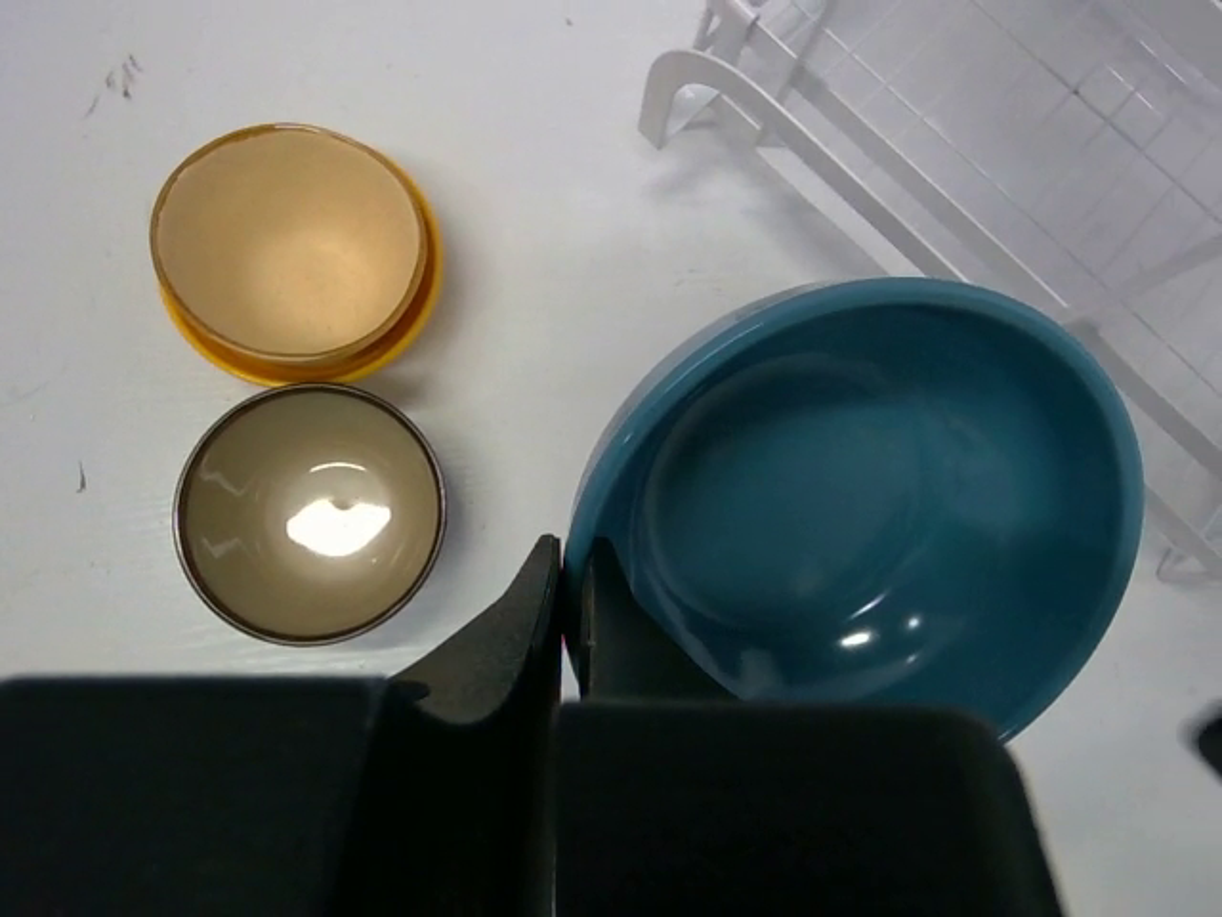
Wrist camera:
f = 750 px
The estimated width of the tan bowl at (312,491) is 111 mm.
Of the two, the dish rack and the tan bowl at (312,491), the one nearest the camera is the tan bowl.
